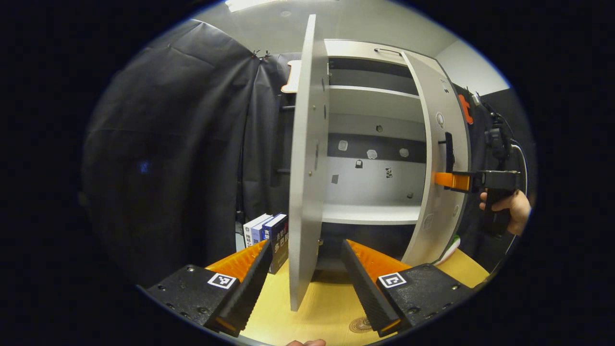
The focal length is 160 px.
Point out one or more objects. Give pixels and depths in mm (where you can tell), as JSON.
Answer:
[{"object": "coaster", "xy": [360, 324]}, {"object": "wooden table", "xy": [326, 302]}, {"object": "cabinet shelves", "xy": [370, 214], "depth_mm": 452}]

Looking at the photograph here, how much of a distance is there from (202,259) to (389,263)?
955 millimetres

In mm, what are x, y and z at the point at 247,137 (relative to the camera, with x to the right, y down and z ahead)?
(-319, -233, 761)

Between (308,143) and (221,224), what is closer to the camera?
(308,143)

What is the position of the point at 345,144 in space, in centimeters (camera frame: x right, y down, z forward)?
(17.7, -15.9, 66.4)

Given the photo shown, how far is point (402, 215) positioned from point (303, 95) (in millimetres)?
485

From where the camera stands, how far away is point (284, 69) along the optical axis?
75.7cm

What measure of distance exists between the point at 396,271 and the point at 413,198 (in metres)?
0.715

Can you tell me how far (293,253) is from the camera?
168 millimetres

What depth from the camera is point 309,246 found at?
0.232m

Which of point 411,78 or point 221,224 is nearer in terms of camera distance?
point 411,78

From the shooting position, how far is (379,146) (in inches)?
25.08

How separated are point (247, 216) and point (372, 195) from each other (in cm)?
66.4

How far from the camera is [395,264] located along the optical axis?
8.5 cm

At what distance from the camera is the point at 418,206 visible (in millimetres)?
522

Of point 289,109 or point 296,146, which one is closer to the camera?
point 296,146

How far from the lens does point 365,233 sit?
638 millimetres

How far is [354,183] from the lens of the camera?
66.6 centimetres
